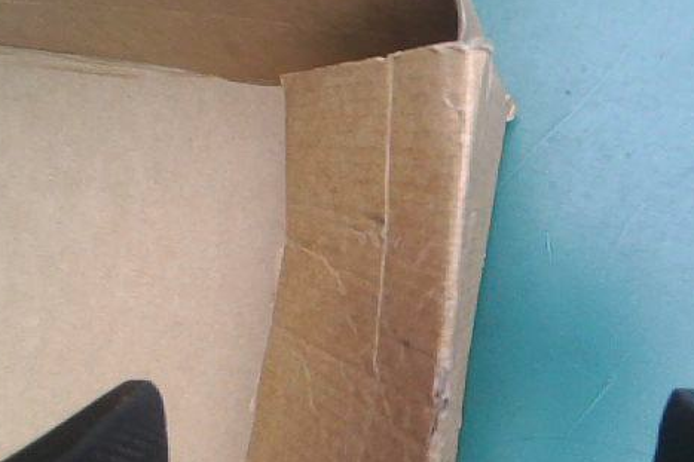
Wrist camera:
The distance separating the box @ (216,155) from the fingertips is 0.204 m.
